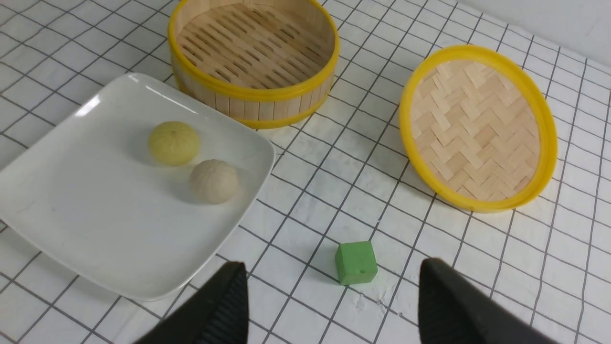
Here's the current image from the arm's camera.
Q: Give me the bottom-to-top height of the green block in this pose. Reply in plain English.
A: It stands 37 millimetres high.
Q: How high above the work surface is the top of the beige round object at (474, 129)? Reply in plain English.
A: Its top is 66 millimetres up.
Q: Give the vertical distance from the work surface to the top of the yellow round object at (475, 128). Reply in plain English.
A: It reaches 78 millimetres.
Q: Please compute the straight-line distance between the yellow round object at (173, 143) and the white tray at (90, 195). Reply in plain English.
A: roughly 105 millimetres
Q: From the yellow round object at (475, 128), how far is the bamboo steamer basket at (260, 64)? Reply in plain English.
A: Around 305 millimetres.
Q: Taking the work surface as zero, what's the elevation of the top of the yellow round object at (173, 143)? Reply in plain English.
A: It reaches 43 millimetres.
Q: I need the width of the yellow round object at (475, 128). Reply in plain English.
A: My estimate is 223 millimetres.
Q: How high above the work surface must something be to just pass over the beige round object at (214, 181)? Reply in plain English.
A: Its top is 44 millimetres up.
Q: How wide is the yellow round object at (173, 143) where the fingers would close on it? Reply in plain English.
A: It's about 55 millimetres across.
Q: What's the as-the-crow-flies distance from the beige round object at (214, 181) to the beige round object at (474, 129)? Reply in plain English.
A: About 351 millimetres apart.
